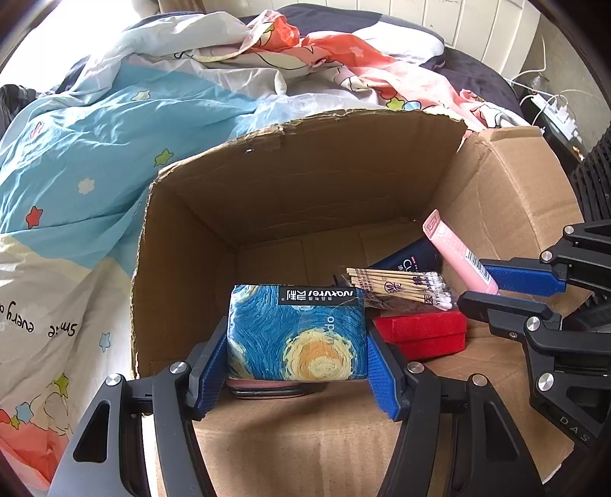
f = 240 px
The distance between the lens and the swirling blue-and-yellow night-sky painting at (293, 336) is 9.8 cm.
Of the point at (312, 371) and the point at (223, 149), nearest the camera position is the point at (312, 371).
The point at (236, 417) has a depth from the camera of 10.6 cm.
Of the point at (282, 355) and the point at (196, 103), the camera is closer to the point at (282, 355).
